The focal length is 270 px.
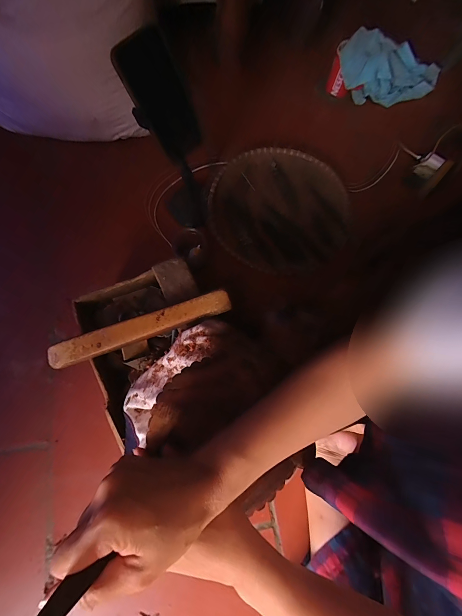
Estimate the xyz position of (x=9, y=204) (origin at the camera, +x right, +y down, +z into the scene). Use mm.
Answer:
(-582, -271, 712)

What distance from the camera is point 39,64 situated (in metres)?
0.56

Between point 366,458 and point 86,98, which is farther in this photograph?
point 86,98

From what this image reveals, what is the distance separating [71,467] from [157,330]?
13.31 inches

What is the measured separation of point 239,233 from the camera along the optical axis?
24.91 inches

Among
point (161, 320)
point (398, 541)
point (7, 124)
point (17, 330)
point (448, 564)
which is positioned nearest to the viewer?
point (448, 564)

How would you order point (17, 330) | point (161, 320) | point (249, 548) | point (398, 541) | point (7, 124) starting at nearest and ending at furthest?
point (398, 541)
point (249, 548)
point (161, 320)
point (17, 330)
point (7, 124)

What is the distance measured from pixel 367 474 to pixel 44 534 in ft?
1.89

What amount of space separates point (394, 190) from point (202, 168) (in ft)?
1.52

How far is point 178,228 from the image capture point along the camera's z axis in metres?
0.65

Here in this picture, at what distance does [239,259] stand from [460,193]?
510 mm

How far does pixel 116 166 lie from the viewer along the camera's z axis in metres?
0.69

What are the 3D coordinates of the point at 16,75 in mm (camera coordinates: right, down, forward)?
(-464, -502, 586)

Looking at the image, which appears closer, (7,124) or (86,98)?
(86,98)

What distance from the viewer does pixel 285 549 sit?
48.9 centimetres

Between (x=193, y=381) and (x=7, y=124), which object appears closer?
(x=193, y=381)

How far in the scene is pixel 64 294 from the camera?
1.991ft

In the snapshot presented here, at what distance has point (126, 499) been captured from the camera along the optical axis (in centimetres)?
18.6

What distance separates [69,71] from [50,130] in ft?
0.62

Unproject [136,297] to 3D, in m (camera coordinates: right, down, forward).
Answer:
(-0.185, -0.020, 0.532)

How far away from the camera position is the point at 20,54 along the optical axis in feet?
1.81

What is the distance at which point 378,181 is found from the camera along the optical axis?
0.65 metres

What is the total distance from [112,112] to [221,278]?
0.46 metres
